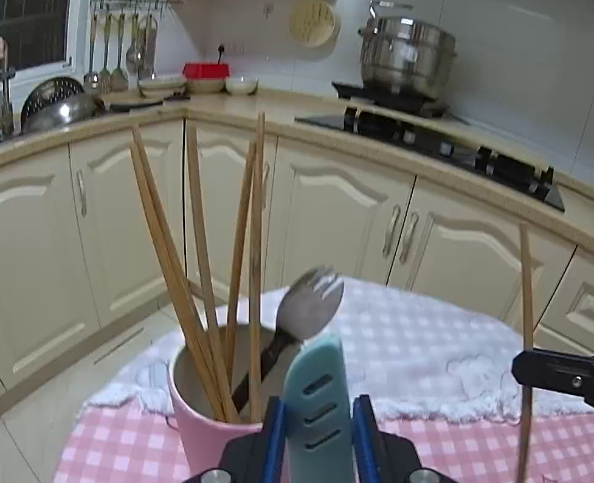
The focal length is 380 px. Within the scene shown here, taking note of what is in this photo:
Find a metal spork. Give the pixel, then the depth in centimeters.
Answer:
[307, 307], 20.8 centimeters

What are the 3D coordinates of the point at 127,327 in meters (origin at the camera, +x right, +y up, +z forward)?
(-0.653, -0.305, 1.308)

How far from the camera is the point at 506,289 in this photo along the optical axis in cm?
77.9

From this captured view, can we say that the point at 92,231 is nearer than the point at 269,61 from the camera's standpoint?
Yes

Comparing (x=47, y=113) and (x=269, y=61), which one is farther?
(x=269, y=61)

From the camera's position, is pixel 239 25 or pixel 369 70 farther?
pixel 239 25

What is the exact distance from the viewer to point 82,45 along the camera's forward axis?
1263 mm

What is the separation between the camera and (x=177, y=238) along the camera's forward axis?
1.389 m

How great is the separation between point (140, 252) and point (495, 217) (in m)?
1.125

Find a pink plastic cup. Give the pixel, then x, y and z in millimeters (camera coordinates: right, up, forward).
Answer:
(217,429), at (-38, -85, 153)

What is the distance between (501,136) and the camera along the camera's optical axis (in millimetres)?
1174

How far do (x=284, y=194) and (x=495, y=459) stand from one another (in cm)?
91.7

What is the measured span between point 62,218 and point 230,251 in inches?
23.31

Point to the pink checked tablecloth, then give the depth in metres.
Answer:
(464,454), 0.256 metres

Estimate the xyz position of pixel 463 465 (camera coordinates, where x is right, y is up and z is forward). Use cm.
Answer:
(13.8, -17.9, 24.5)

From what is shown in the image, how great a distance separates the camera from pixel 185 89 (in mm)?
1581

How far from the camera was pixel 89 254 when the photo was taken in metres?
1.071

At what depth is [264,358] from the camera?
21.8 cm

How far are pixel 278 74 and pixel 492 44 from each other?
0.927 metres

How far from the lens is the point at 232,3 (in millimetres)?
1586
